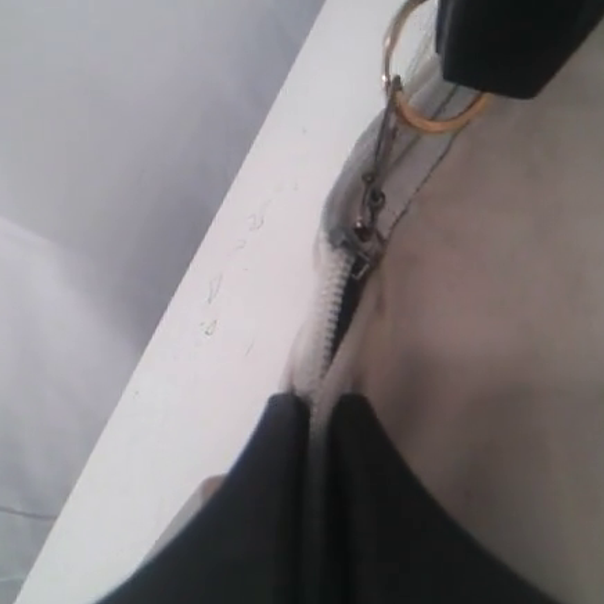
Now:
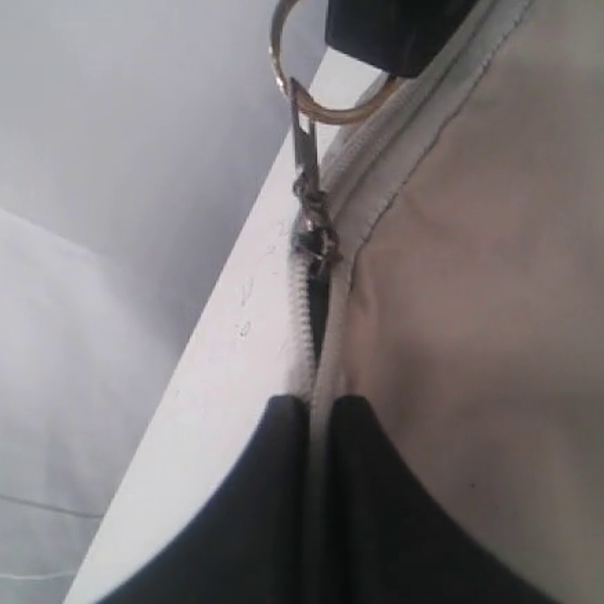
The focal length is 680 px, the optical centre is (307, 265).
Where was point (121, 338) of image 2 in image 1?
[77, 332]
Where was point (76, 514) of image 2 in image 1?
[27, 515]
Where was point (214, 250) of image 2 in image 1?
[178, 241]
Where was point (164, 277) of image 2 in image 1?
[124, 269]
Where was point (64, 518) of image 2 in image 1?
[13, 520]
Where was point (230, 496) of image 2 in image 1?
on the gripper
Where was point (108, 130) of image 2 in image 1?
[65, 113]
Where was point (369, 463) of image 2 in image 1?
on the gripper
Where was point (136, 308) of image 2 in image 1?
[94, 301]
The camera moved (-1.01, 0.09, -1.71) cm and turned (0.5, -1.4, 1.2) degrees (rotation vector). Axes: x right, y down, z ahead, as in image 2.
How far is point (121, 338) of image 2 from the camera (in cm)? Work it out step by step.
Match in image 1: (77, 332)
Lens distortion: small
Without the rotation = (77, 332) rotated by (-0.5, 1.4, -1.2) degrees = (97, 342)
Disparity in x = 97 − 121 = -24 px
Pixels from centre = 97 − 307 = -210 px
Depth = (focal length × move right − pixels from centre × move ahead) ÷ disparity = (680 × (-1.01) − (-210) × (-1.71)) ÷ (-24) = (-686.8 − 359.1) ÷ (-24) = -1045.9 ÷ (-24) = 43.6 cm
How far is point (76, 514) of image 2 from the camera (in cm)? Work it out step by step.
Match in image 1: (27, 515)
Lens distortion: small
Without the rotation = (27, 515) rotated by (-0.5, 1.4, -1.2) degrees = (51, 525)
Disparity in x = 51 − 76 = -25 px
Pixels from centre = 51 − 307 = -256 px
Depth = (focal length × move right − pixels from centre × move ahead) ÷ disparity = (680 × (-1.01) − (-256) × (-1.71)) ÷ (-25) = (-686.8 − 437.76) ÷ (-25) = -1124.56 ÷ (-25) = 45.0 cm
